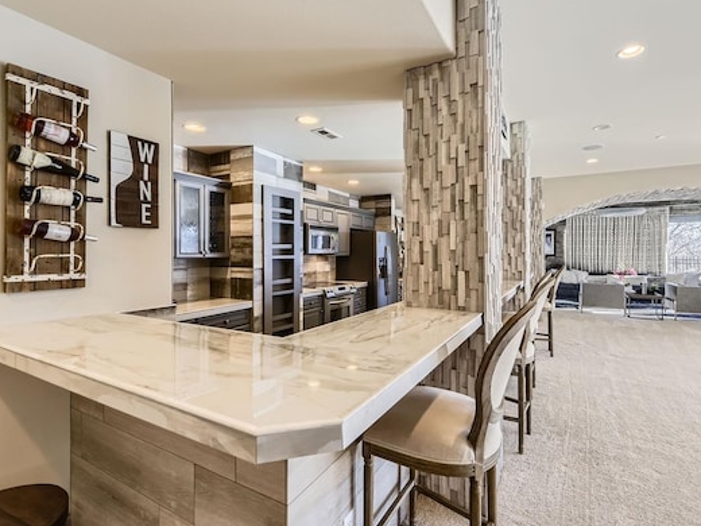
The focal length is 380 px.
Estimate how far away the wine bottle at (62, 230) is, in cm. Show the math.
Edges: (17, 228), (96, 237)
Actual size ≈ 34.9 cm
Size in the image = √((96 - 17)² + (237 - 228)²) = 80 px
Depth = focal length · actual size / size in the image = 380 · 34.9 / 80 = 165.8 cm
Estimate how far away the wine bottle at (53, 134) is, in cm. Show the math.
Edges: (12, 121), (96, 148)
Actual size ≈ 38.2 cm
Size in the image = √((96 - 12)² + (148 - 121)²) = 88 px
Depth = focal length · actual size / size in the image = 380 · 38.2 / 88 = 165.0 cm
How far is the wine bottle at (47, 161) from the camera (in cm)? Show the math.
Edges: (7, 156), (98, 177)
Actual size ≈ 40.2 cm
Size in the image = √((98 - 7)² + (177 - 156)²) = 93 px
Depth = focal length · actual size / size in the image = 380 · 40.2 / 93 = 164.3 cm
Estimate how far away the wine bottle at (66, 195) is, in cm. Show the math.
Edges: (18, 192), (103, 202)
Actual size ≈ 37.8 cm
Size in the image = √((103 - 18)² + (202 - 192)²) = 86 px
Depth = focal length · actual size / size in the image = 380 · 37.8 / 86 = 167.0 cm
